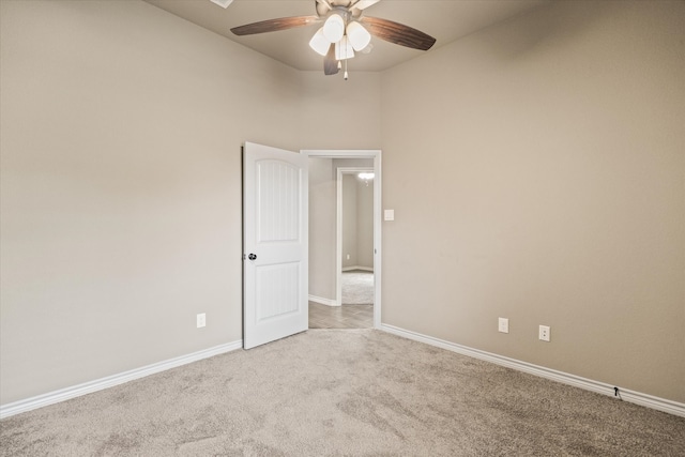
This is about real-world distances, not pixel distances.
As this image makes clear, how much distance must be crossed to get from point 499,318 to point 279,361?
2026 millimetres

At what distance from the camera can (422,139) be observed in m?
3.40

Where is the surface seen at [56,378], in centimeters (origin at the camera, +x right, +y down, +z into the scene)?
(-199, 104, 220)

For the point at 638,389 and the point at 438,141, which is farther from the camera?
the point at 438,141

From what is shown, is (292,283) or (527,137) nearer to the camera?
(527,137)

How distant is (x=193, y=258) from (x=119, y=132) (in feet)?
3.83

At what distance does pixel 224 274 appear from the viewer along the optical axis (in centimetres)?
311

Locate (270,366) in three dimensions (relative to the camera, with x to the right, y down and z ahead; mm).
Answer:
(-632, 1208, 2770)

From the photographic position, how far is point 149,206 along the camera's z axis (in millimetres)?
2617

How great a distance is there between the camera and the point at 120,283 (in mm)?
2471

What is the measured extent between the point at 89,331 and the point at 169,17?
2.62 meters

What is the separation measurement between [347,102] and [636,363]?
350 centimetres

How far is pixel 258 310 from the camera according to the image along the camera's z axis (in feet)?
10.7

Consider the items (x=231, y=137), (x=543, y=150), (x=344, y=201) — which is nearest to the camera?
(x=543, y=150)

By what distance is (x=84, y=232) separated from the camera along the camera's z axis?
2.31 m

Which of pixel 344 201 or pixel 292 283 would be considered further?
pixel 344 201

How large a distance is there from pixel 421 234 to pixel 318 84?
213 cm

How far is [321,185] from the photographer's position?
197 inches

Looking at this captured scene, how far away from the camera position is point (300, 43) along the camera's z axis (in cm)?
312

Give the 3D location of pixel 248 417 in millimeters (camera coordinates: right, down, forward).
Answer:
(-599, 1212, 2025)

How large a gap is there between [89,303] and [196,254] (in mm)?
837

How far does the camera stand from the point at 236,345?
3.18 m

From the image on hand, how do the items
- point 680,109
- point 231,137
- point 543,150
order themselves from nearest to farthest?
point 680,109 → point 543,150 → point 231,137
